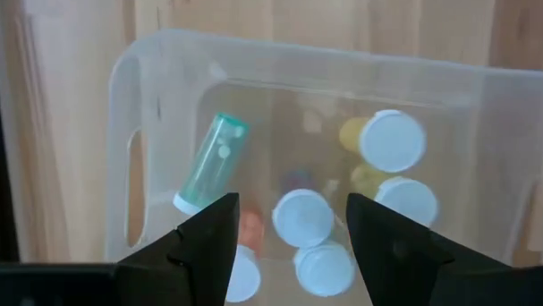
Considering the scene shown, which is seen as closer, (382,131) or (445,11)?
(382,131)

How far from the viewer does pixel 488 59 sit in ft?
0.590

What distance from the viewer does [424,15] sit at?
0.177m

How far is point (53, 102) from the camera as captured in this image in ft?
0.628

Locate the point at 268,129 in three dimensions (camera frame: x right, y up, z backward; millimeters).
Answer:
(-2, 15, -190)

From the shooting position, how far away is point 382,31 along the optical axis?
179mm

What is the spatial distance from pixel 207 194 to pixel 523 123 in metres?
0.208

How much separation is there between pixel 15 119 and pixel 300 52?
0.640ft

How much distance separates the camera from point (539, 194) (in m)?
0.192

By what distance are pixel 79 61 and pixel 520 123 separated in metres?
0.288

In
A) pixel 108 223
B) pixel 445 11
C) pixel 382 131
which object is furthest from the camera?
pixel 108 223

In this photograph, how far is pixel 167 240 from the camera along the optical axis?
0.068 meters

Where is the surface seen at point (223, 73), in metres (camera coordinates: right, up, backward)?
(-0.031, 0.051, -0.186)

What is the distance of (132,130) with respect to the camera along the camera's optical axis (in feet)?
0.632

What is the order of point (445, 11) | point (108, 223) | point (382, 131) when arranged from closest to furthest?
1. point (382, 131)
2. point (445, 11)
3. point (108, 223)

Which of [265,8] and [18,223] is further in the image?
[18,223]

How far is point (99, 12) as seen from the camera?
18.2cm

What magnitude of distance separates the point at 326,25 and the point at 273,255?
156 millimetres

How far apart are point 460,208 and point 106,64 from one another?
25.4cm

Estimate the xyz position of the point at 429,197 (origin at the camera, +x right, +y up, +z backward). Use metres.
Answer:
(0.073, -0.020, -0.132)

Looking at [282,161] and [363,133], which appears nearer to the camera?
[363,133]

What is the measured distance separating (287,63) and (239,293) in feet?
0.441

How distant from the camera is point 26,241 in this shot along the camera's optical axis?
20.5cm
